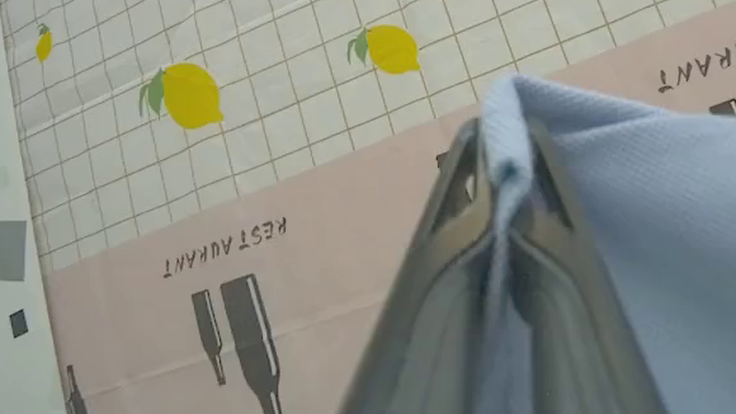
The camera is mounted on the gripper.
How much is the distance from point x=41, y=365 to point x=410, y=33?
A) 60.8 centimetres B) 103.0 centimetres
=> A
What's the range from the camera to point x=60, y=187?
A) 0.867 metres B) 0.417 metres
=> A
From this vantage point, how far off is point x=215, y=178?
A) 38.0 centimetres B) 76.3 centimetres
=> B
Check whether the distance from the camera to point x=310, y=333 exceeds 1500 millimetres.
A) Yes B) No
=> B
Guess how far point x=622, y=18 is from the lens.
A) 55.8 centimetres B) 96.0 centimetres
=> A
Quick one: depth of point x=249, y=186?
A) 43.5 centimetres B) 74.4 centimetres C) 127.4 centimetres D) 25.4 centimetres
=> B
